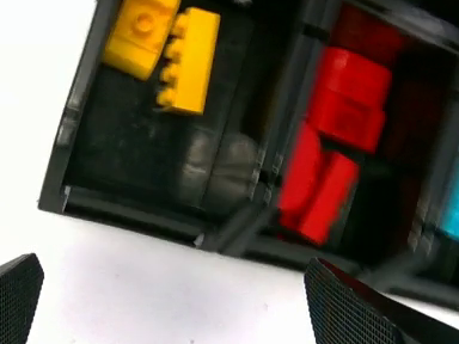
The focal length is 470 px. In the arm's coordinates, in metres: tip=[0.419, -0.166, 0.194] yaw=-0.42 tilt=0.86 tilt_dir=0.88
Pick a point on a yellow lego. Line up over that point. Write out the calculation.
Yellow lego: pixel (136, 40)
Where the gripper would land: (111, 221)
Gap right in the picture ≈ 0.017 m
Gap up in the picture ≈ 0.116 m
Picture right, in the arm's axes = (cos(yaw), sin(yaw)) = (cos(-0.42), sin(-0.42)) = (0.913, -0.408)
Picture up, in the arm's axes = (-sin(yaw), cos(yaw)) = (0.408, 0.913)
Move = gap right × picture right + gap up × picture up = 0.017 × (0.913, -0.408) + 0.116 × (0.408, 0.913) = (0.063, 0.099) m
Target = tip + move = (0.419, -0.166) + (0.063, 0.099) = (0.482, -0.067) m
Length of the move = √(0.063² + 0.099²) = 0.117 m
Lined up before the move (within 0.02 m)? 0.117 ≥ 0.02, so no
